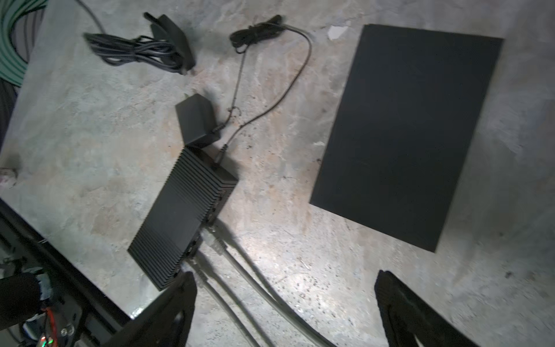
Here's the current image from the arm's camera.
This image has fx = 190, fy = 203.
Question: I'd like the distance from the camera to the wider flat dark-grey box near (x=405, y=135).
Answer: Depth: 0.160 meters.

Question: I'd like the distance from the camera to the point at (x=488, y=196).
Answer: Depth: 0.161 meters.

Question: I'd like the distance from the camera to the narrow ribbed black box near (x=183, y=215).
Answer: Depth: 0.214 meters.

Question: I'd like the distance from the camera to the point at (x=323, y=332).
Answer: Depth: 0.189 meters.

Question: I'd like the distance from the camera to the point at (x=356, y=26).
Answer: Depth: 0.201 meters.

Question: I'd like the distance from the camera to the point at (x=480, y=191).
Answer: Depth: 0.163 meters.

